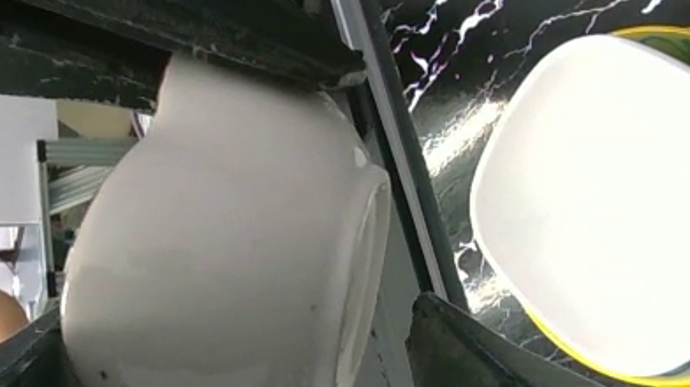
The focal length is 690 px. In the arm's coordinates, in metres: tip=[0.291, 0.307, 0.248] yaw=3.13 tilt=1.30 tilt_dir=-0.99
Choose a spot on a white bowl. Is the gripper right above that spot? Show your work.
White bowl: at (641, 199)
Where the gripper would land: (673, 287)
Offset right in the image ~ -0.006 m
Offset up in the image ~ 0.027 m
Image right, in the arm's axes = (cos(yaw), sin(yaw)) = (cos(3.13), sin(3.13)) = (-1.000, 0.012)
Image up, in the arm's axes = (-sin(yaw), cos(yaw)) = (-0.012, -1.000)
Move = offset right * image right + offset up * image up = -0.006 * (-1.000, 0.012) + 0.027 * (-0.012, -1.000) = (0.006, -0.027) m
New position = tip + move = (0.291, 0.307) + (0.006, -0.027) = (0.297, 0.280) m
Length of the move = sqrt(0.006**2 + (-0.027)**2) = 0.028 m
Lined up (within 0.02 m)? 0.028 >= 0.02, so no
